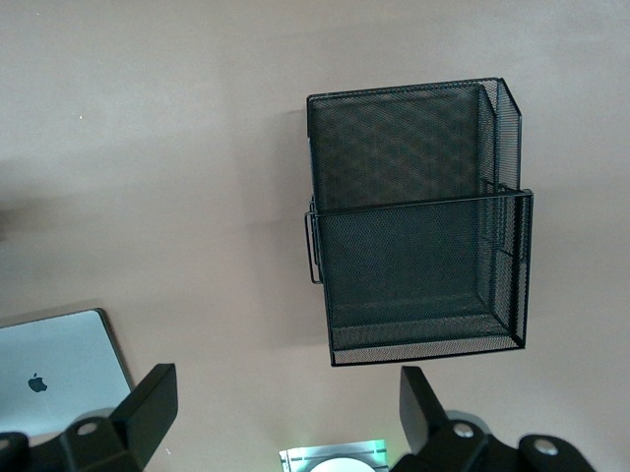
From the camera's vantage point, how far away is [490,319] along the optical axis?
54.5 cm

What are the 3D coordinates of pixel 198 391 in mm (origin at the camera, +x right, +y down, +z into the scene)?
(-210, 273, 669)

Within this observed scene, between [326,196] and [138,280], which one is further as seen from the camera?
[138,280]

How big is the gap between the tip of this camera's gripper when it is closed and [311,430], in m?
0.605

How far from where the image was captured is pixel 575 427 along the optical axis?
2.269 ft

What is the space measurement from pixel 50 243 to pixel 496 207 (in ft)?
2.190

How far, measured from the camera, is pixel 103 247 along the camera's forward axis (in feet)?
1.957

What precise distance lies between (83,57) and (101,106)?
2.64 inches

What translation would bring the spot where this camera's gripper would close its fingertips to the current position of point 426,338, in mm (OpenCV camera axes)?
(154, 73, 333)

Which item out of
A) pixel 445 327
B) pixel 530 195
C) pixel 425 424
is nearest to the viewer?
pixel 425 424

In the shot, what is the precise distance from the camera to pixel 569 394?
2.209 feet

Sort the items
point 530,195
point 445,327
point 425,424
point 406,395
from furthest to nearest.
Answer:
point 445,327
point 530,195
point 406,395
point 425,424

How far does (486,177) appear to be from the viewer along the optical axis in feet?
1.770

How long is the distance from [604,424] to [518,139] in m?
0.599

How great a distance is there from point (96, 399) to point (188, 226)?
1.191 feet

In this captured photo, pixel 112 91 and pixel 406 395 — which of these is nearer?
pixel 406 395

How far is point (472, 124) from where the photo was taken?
546 mm

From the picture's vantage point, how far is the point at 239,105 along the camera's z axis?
0.542 meters

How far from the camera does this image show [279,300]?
623 mm

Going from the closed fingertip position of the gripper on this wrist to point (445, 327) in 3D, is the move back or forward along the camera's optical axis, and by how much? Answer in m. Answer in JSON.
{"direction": "forward", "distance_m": 0.350}

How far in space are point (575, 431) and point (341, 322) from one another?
1.635 ft

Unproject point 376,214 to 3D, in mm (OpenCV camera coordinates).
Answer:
(90, -35, 580)

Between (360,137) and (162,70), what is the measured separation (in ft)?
0.963

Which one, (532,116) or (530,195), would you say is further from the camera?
(532,116)

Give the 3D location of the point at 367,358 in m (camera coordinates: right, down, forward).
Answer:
(0.064, 0.154, 0.484)

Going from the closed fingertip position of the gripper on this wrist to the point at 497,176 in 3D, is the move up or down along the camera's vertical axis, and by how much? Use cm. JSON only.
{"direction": "up", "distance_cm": 14.0}

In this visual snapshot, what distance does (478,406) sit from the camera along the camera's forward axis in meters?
0.680
